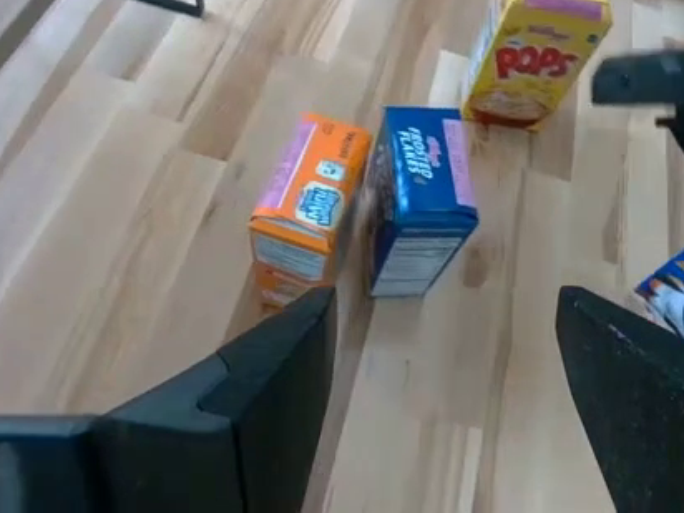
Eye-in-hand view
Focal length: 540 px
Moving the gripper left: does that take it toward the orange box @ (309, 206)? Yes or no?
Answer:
yes
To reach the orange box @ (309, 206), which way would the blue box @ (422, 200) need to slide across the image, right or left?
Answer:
left
